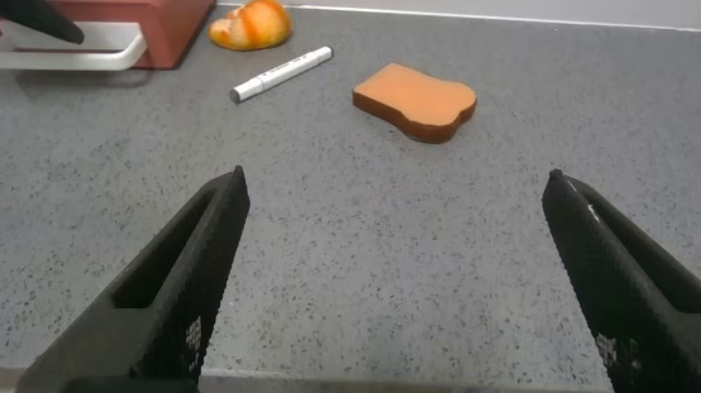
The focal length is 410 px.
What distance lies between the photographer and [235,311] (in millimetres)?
276

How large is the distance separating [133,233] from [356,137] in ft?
0.697

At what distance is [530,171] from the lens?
1.231 feet

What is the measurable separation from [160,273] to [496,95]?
1.486ft

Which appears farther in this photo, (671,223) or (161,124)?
(161,124)

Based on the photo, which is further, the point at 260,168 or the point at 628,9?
the point at 628,9

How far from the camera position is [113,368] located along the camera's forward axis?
62mm

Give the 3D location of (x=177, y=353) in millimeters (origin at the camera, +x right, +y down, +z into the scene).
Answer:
(-32, 29, 76)

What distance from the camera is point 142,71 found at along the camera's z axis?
49.3 cm

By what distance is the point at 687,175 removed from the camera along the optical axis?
374 mm

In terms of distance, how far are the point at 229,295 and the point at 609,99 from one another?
0.461 m

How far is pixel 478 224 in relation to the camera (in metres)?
0.330

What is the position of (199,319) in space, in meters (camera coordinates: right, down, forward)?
(-0.031, 0.025, 0.086)

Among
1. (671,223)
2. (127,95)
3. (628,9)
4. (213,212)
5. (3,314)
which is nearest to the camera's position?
(213,212)

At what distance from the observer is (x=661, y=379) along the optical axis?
0.222 feet

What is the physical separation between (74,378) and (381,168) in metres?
0.327

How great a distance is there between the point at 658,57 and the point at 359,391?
0.594 m

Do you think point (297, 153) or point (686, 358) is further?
point (297, 153)

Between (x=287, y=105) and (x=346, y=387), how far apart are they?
0.299 metres

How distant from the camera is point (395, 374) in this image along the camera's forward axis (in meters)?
0.246

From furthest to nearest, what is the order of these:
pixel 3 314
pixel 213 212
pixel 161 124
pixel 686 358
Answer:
pixel 161 124 → pixel 3 314 → pixel 213 212 → pixel 686 358

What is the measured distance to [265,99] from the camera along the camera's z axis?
1.487 ft

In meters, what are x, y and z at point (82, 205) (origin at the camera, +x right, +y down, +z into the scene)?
(-0.219, 0.007, 0.342)
